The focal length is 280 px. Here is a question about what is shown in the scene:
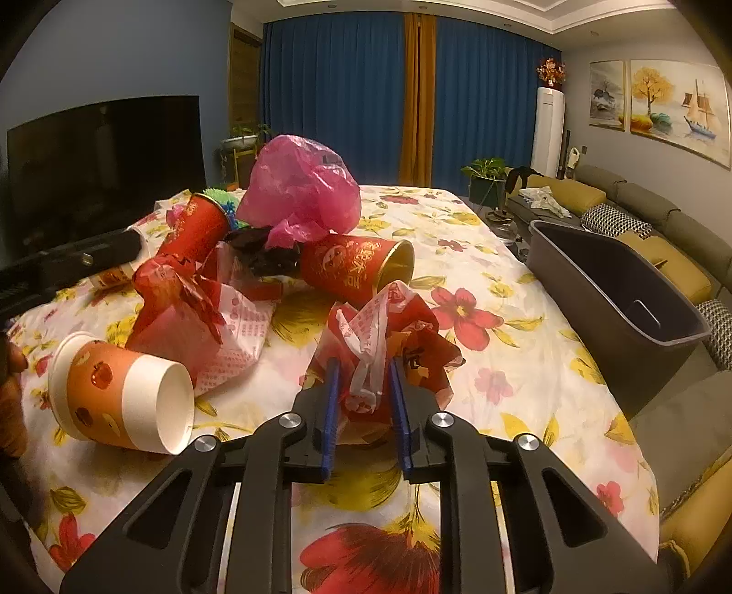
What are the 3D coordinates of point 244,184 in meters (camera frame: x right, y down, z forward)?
(-0.999, -0.958, 2.066)

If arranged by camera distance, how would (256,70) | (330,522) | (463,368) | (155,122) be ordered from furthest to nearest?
(256,70)
(155,122)
(463,368)
(330,522)

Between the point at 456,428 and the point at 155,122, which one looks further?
the point at 155,122

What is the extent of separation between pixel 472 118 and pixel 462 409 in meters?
3.384

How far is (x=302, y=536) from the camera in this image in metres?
0.093

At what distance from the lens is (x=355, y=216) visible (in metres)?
0.236

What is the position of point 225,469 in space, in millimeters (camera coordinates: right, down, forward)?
(-38, 47, 61)

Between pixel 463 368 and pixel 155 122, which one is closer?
pixel 463 368

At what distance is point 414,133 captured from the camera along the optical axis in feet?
8.909

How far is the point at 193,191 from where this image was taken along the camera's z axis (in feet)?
5.168

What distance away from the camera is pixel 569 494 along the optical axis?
4.3cm

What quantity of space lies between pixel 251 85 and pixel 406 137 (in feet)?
6.134

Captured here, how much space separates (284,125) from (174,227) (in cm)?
319.7

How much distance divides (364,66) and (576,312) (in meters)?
3.325

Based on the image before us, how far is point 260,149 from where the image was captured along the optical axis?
202.2 cm

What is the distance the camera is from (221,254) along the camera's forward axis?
213mm

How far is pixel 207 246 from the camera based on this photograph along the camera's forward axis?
28.9 cm

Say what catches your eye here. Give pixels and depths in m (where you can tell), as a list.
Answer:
- crumpled red-and-white plastic bag (389,329): 0.119 m
- sofa (664,219)
- dark grey bin (613,292)
- flowered tablecloth (525,375): 0.173 m
- TV (100,168)
